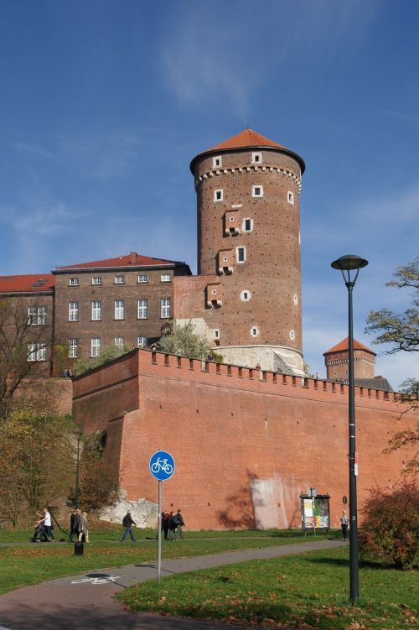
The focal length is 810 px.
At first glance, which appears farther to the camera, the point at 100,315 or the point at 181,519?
the point at 100,315

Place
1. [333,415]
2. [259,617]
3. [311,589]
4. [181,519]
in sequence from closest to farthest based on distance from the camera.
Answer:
[259,617] → [311,589] → [181,519] → [333,415]

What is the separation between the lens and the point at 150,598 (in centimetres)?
1416

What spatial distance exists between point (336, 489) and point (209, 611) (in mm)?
35744

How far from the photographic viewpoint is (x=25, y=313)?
189 feet

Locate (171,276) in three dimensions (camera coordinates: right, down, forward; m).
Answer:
(-3.20, -3.24, 67.81)

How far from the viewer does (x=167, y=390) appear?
4081cm

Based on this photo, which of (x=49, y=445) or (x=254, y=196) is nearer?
(x=49, y=445)

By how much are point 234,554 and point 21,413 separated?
2117 cm

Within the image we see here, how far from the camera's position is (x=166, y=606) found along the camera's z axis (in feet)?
43.9

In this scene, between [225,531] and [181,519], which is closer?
[181,519]

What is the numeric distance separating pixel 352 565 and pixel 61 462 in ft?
92.6

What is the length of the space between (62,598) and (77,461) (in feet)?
77.3

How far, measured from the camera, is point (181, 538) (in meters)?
30.3

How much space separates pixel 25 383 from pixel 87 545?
986 inches

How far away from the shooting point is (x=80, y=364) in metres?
60.5

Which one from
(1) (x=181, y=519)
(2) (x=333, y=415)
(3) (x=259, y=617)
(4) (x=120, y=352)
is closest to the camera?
(3) (x=259, y=617)

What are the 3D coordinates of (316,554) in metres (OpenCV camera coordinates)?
(2.94, 6.59, 22.20)

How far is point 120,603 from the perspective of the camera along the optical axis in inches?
554

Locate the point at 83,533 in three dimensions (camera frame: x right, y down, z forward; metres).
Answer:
(-4.00, 6.91, 25.62)

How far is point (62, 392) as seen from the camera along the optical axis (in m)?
48.4

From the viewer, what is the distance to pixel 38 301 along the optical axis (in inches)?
2734

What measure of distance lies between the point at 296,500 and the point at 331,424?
19.5 ft
